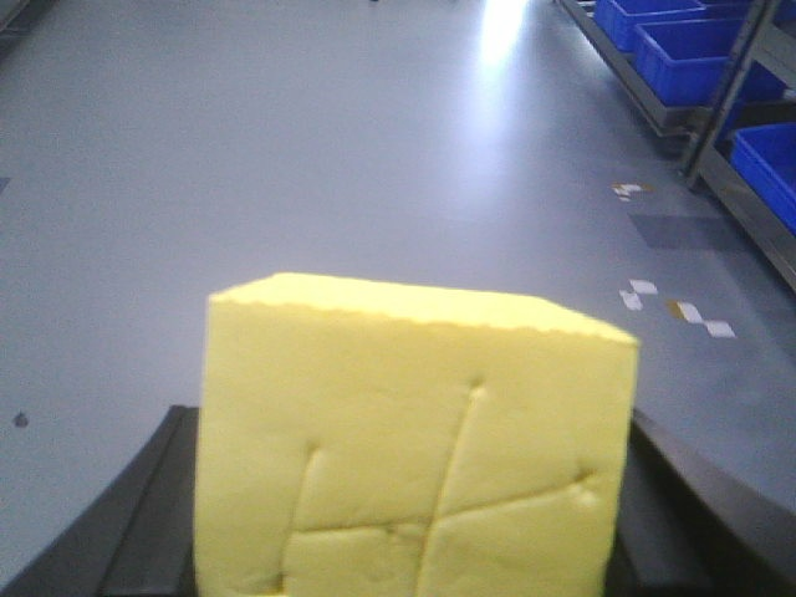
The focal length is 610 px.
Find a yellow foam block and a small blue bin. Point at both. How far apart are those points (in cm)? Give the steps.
Yellow foam block: pixel (407, 440), depth: about 9.3 cm
Small blue bin: pixel (617, 18), depth: about 244.5 cm
Offset across the image: about 135.9 cm
Depth offset = 244.5 - 9.3 = 235.2 cm
Distance = sqrt(offset across the image^2 + depth offset^2) = sqrt(135.9^2 + 235.2^2) = 271.6 cm
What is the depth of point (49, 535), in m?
1.06
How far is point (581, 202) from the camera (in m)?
1.96
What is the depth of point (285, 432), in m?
0.09
